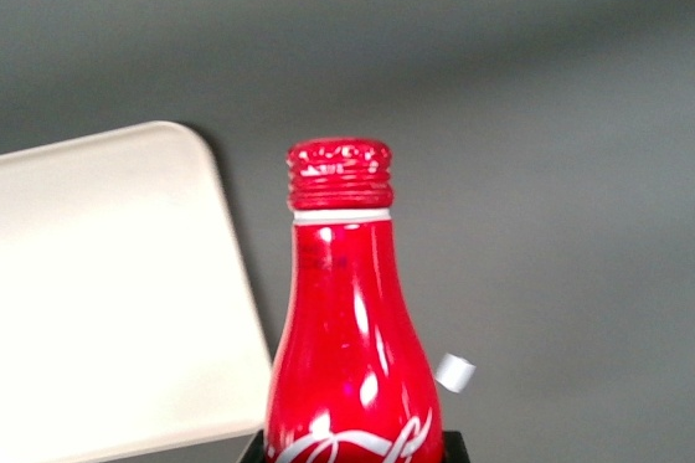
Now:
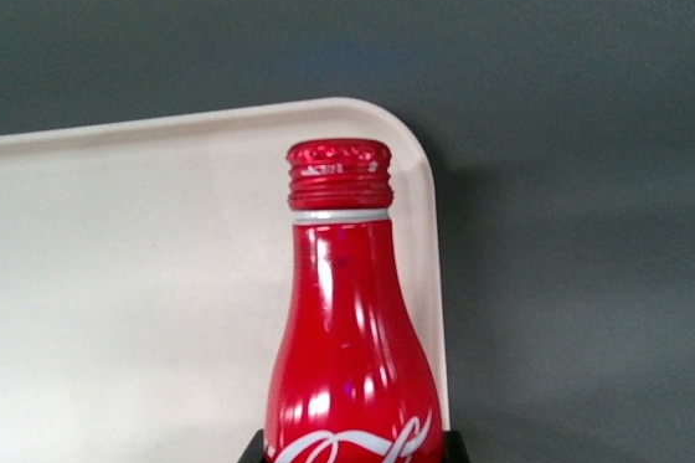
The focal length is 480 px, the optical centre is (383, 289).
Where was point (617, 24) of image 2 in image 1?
[283, 67]
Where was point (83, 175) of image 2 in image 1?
[32, 170]
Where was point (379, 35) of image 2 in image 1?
[171, 82]
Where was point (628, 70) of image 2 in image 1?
[292, 88]
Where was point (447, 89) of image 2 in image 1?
[210, 107]
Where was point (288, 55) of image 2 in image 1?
[128, 97]
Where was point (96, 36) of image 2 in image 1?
[22, 95]
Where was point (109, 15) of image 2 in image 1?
[27, 83]
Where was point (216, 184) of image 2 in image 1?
[105, 167]
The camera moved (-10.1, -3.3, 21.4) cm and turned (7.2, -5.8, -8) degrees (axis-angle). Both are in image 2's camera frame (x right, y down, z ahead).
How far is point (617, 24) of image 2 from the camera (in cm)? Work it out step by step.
Same point in image 1: (283, 67)
Lens distortion: small
With the camera's turn undone = (283, 67) rotated by (-7.2, 5.8, 8) degrees = (362, 131)
Shift in x = 362 - 617 = -255 px
Pixels from centre = 362 - 383 = -21 px
Depth = (focal length * move right - pixels from centre * move ahead) / shift = (480 * (-10.1) - (-21) * 21.4) / (-255) = (-4848 - (-449.4)) / (-255) = -4398.6 / (-255) = 17.2 cm
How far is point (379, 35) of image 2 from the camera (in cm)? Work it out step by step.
Same point in image 1: (171, 82)
Lens distortion: small
With the camera's turn undone = (171, 82) rotated by (-7.2, 5.8, 8) degrees = (259, 134)
Shift in x = 259 - 379 = -120 px
Pixels from centre = 259 - 383 = -124 px
Depth = (focal length * move right - pixels from centre * move ahead) / shift = (480 * (-10.1) - (-124) * 21.4) / (-120) = (-4848 - (-2653.6)) / (-120) = -2194.4 / (-120) = 18.3 cm
